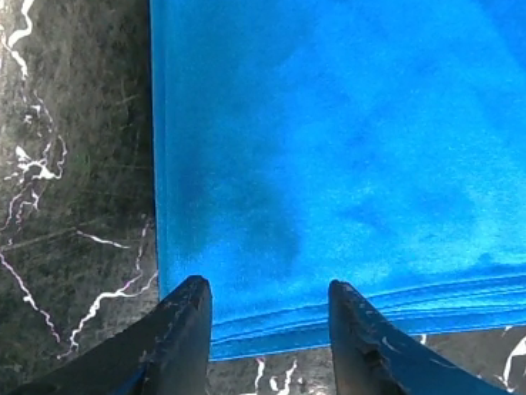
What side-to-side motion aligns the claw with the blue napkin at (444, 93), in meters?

0.051m right, roughly.

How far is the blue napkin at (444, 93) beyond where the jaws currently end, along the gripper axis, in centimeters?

About 5.7cm.

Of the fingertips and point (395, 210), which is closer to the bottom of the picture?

The fingertips are closer to the bottom edge than point (395, 210).

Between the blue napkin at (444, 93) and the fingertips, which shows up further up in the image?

In the image, the blue napkin at (444, 93) appears further up.

